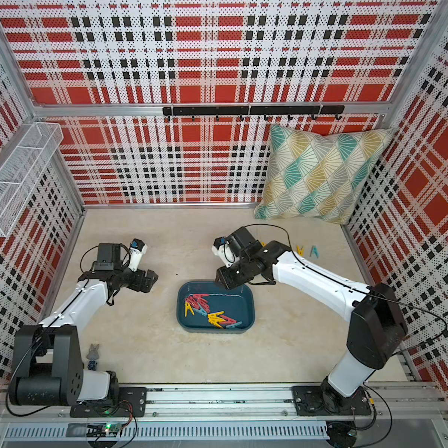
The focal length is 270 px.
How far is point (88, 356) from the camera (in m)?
0.814
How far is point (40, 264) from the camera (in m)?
0.988
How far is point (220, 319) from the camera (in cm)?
89.8
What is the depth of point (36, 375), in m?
0.436
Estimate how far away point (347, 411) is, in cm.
73.1
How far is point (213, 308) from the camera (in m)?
0.920
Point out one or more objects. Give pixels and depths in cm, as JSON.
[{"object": "patterned green yellow pillow", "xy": [311, 177], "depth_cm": 96.5}, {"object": "aluminium base rail", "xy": [191, 418], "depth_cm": 73.9}, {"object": "pink clothespin in tray", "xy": [196, 300], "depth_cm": 93.6}, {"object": "yellow clothespin in tray", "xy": [214, 318], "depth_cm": 89.7}, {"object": "grey rabbit figurine", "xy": [93, 354], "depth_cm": 81.4}]
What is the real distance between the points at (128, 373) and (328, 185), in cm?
90.5
